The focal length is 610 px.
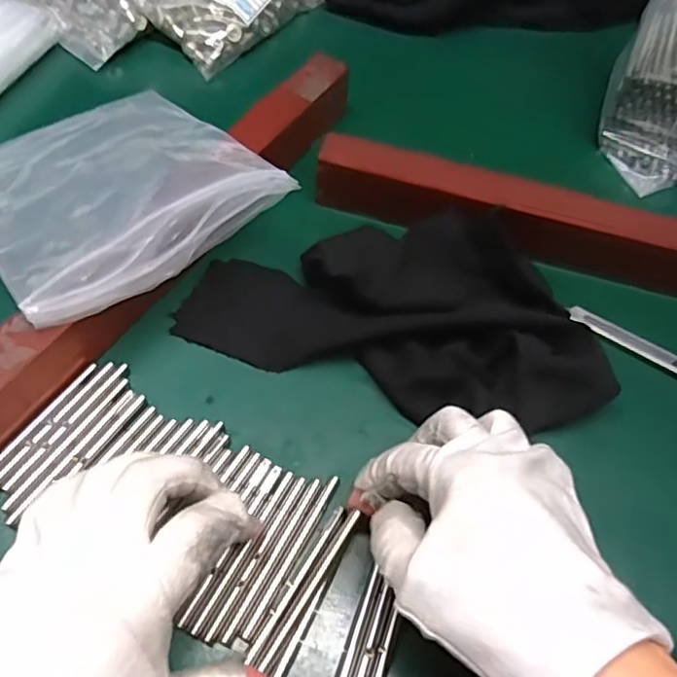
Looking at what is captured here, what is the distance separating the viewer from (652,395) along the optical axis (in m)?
0.32

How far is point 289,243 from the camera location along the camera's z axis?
1.204ft

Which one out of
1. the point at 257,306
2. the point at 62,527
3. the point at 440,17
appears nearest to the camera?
the point at 62,527

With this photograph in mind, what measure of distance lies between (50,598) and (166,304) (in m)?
0.17

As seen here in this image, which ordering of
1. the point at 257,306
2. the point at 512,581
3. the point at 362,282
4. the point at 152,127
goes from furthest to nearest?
the point at 152,127 → the point at 257,306 → the point at 362,282 → the point at 512,581

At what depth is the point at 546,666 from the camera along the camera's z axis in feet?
0.58

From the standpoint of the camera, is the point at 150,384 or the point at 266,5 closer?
the point at 150,384

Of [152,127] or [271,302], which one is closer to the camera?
[271,302]

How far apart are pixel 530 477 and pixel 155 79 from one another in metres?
0.41

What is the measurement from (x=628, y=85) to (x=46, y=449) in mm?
406

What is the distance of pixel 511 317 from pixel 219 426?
6.25 inches

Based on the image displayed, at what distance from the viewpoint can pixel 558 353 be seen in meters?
0.31

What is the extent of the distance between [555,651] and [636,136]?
1.197ft

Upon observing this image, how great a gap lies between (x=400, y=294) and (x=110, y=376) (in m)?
0.15

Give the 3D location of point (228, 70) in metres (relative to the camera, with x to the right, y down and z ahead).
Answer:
(-0.084, -0.203, 0.464)

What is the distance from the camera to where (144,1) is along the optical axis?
0.45 metres

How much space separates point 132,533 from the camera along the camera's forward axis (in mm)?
228

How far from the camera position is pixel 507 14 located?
20.88 inches

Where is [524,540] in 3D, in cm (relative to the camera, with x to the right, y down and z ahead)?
(6.0, 6.5, 19.8)

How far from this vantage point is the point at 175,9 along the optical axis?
1.486 feet

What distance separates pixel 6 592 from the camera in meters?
0.22

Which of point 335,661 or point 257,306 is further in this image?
point 257,306

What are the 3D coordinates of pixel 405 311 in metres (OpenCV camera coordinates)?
(0.035, -0.014, 0.317)
